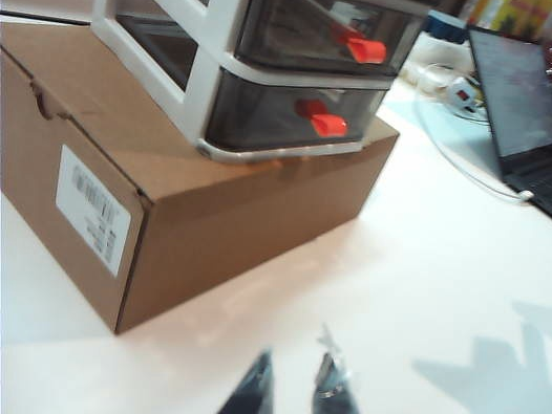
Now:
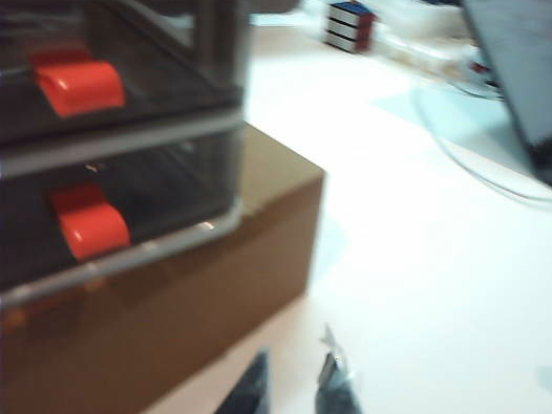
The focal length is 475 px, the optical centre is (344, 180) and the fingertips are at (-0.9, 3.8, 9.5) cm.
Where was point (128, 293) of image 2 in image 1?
[313, 170]
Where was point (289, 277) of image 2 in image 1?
[358, 198]
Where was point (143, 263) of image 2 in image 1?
[324, 154]
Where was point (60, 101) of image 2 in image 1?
[362, 56]
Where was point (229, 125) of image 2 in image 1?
[386, 87]
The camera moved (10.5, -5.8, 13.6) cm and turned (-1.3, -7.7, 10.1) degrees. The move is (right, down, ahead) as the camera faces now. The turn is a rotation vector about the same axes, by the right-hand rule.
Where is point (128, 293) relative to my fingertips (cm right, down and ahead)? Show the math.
Same point in image 1: (313, 170)
Lens distortion: small
Corrected for the turn = (313, 170) rotated by (1.3, 7.7, -10.1) degrees = (374, 159)
Shift in x = 374 - 128 = 246 px
Pixels from centre = 374 - 344 = 30 px
Depth = (focal length * move right - pixels from centre * move ahead) / shift = (475 * 10.5 - 30 * 13.6) / 246 = (4987.5 - 408) / 246 = 4579.5 / 246 = 18.6 cm
Right of the camera = (x - centre x) * depth / focal length = (128 - 344) * 18.6 / 475 = -8.5 cm
Down from the camera = (y - centre y) * depth / focal length = (293 - 180) * 18.6 / 475 = 4.4 cm
Offset = (right, down, depth) - fingertips = (-8.5, 4.4, 18.6) - (-0.9, 3.8, 9.5) = (-7.6, 0.6, 9.1) cm
Would the fingertips close on that exact spot? no
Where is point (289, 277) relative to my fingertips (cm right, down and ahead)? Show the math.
Same point in image 1: (358, 198)
Lens distortion: small
Corrected for the turn = (358, 198) rotated by (1.3, 7.7, -10.1) degrees = (424, 179)
Shift in x = 424 - 289 = 135 px
Pixels from centre = 424 - 344 = 80 px
Depth = (focal length * move right - pixels from centre * move ahead) / shift = (475 * 10.5 - 80 * 13.6) / 135 = (4987.5 - 1088) / 135 = 3899.5 / 135 = 28.9 cm
Right of the camera = (x - centre x) * depth / focal length = (289 - 344) * 28.9 / 475 = -3.3 cm
Down from the camera = (y - centre y) * depth / focal length = (277 - 180) * 28.9 / 475 = 5.9 cm
Offset = (right, down, depth) - fingertips = (-3.3, 5.9, 28.9) - (-0.9, 3.8, 9.5) = (-2.4, 2.1, 19.4) cm
Would the fingertips close on that exact spot? no
